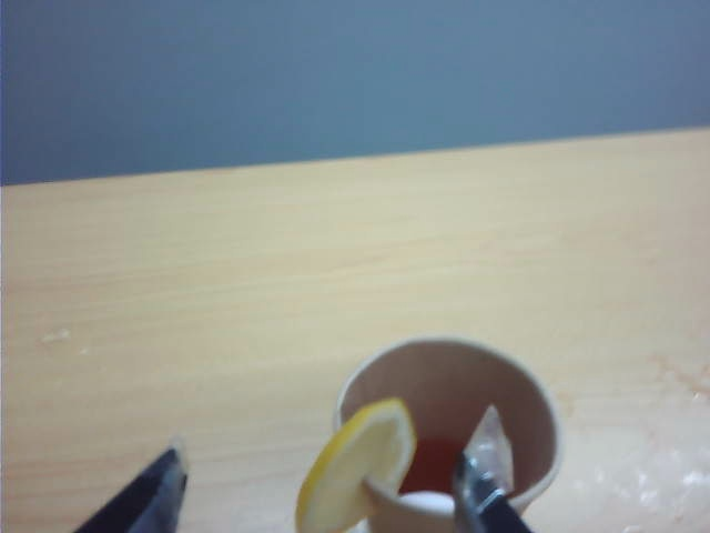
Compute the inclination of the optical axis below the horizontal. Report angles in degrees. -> 37 degrees
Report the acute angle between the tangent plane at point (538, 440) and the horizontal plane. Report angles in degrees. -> 72 degrees
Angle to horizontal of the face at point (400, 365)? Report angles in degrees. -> 67 degrees
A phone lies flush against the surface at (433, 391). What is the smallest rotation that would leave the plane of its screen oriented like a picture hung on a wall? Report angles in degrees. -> 8 degrees
